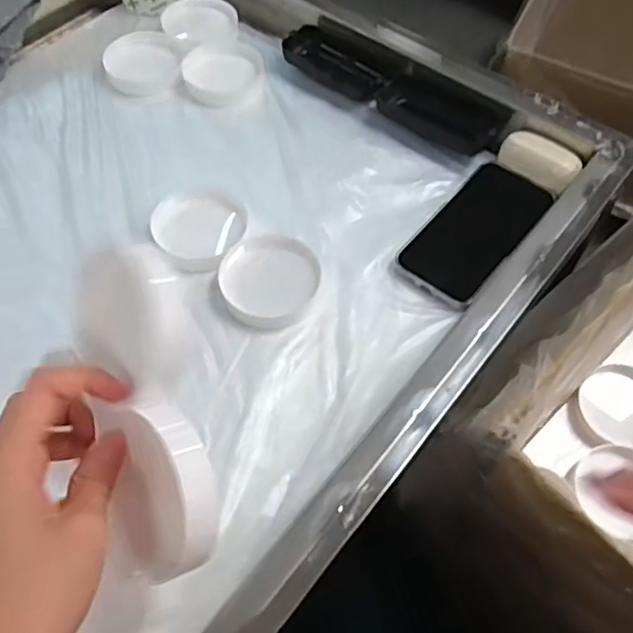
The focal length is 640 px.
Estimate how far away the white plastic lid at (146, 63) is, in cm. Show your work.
Opposite edges: (102, 61), (181, 61)
True span ≈ 7.8 cm
Span in the image = 181 − 102 = 79 px
Distance from the camera = focal length × true span / span in the image = 640 × 7.8 / 79 = 63.2 cm
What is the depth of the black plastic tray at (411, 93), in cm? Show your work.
Opposite edges: (290, 35), (499, 138)
True span ≈ 22.3 cm
Span in the image = √((499 − 290)² + (138 − 35)²) = 233 px
Distance from the camera = focal length × true span / span in the image = 640 × 22.3 / 233 = 61.3 cm
